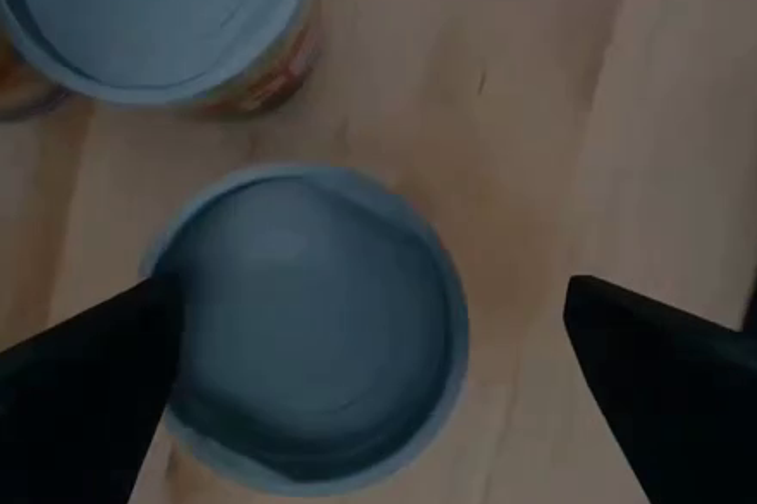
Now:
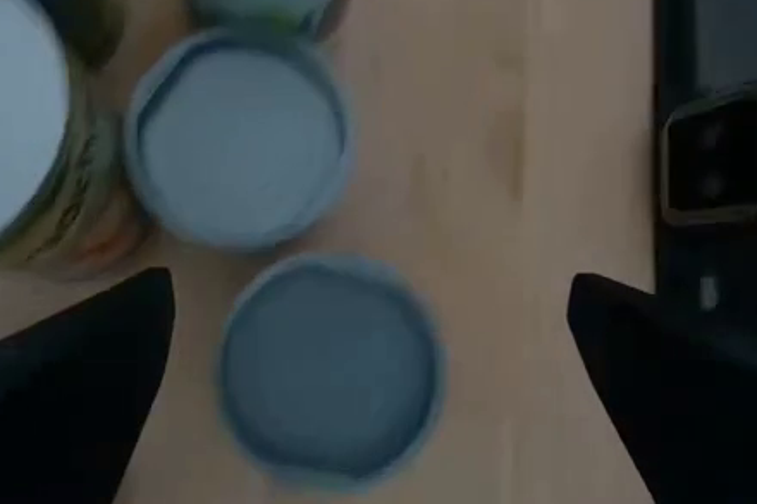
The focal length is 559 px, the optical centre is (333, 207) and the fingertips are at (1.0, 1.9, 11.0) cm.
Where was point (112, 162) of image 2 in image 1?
out of view
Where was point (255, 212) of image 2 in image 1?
[165, 58]
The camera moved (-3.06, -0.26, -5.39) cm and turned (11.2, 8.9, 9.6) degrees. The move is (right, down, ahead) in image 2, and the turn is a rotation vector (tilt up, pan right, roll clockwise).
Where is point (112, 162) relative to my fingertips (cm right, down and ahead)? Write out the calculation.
In image 1: out of view, so can't triangulate
Depth by eye ≈ 14.7 cm
Right of the camera = (x - centre x) × depth / focal length = (112 - 333) × 14.7 / 559 = -5.8 cm
Down from the camera = (y - centre y) × depth / focal length = (162 - 207) × 14.7 / 559 = -1.2 cm
Offset = (right, down, depth) - fingertips = (-5.8, -1.2, 14.7) - (1.0, 1.9, 11.0) = (-6.8, -3.1, 3.7) cm
Between the fingers? no
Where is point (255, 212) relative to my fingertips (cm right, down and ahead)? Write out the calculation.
In image 1: (165, 58)
Lens distortion: small
Corrected for the turn = (165, 58) rotated by (-11.2, -8.9, -9.6) degrees = (57, 203)
Parallax in x = 57 - 255 = -198 px
Pixels from centre = 57 - 333 = -276 px
Depth = (focal length × move right - pixels from centre × move ahead) / parallax = (559 × (-3.06) - (-276) × (-5.39)) / (-198) = (-1710.54 - 1487.64) / (-198) = -3198.18 / (-198) = 16.2 cm
Right of the camera = (x - centre x) × depth / focal length = (255 - 333) × 16.2 / 559 = -2.3 cm
Down from the camera = (y - centre y) × depth / focal length = (212 - 207) × 16.2 / 559 = 0.1 cm
Offset = (right, down, depth) - fingertips = (-2.3, 0.1, 16.2) - (1.0, 1.9, 11.0) = (-3.3, -1.8, 5.2) cm
Between the fingers? no
